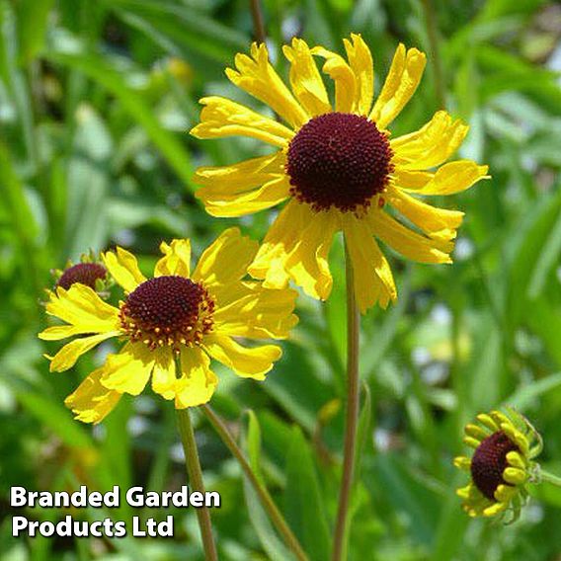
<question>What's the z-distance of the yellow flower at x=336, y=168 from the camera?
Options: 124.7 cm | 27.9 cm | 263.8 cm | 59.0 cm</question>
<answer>27.9 cm</answer>
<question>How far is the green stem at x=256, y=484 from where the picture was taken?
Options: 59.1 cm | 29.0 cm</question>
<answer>29.0 cm</answer>
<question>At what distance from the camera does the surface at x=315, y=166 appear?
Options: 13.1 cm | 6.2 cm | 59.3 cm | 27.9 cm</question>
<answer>27.9 cm</answer>
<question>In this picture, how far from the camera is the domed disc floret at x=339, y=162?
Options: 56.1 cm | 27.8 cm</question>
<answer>27.8 cm</answer>
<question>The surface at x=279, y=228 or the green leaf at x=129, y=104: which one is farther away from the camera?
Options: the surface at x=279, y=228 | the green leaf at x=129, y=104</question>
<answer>the green leaf at x=129, y=104</answer>
